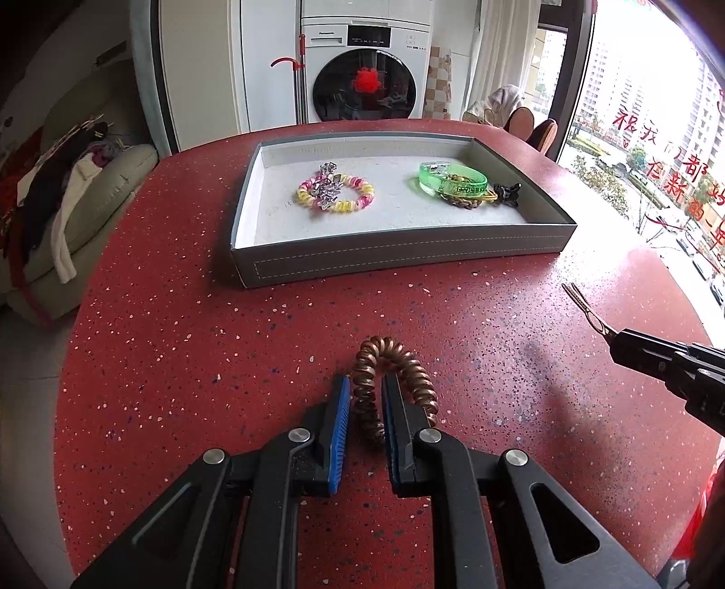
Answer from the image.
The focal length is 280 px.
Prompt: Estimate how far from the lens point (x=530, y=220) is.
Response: 25.0 centimetres

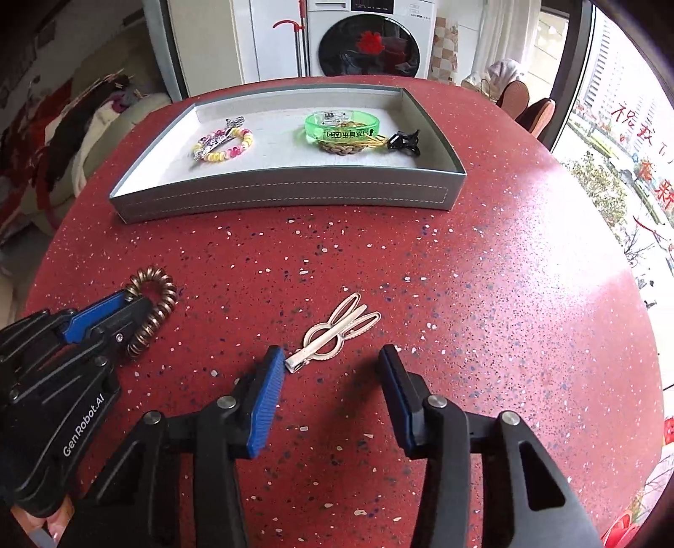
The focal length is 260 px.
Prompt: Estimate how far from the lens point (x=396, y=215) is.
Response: 17.7 centimetres

